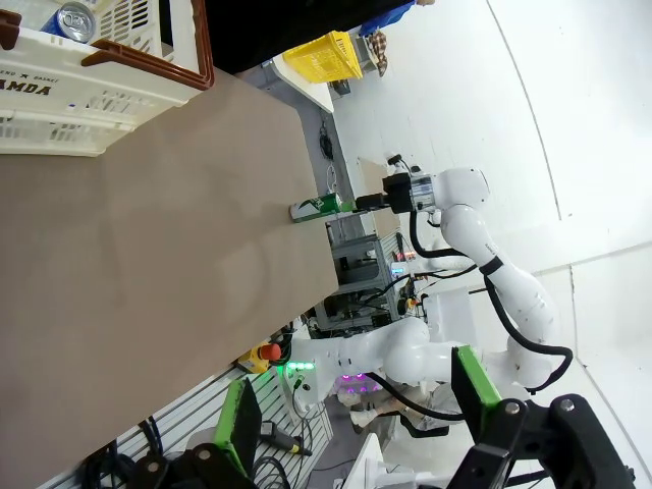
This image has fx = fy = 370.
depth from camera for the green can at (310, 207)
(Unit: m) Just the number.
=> 0.93
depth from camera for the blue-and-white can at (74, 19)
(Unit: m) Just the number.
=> 0.25
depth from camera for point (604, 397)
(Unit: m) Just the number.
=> 2.67
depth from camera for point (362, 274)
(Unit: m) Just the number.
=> 2.89
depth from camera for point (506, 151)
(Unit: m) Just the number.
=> 3.81
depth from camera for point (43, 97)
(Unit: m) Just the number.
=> 0.24
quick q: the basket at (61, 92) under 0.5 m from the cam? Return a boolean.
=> true
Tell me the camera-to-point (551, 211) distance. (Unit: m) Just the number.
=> 3.65
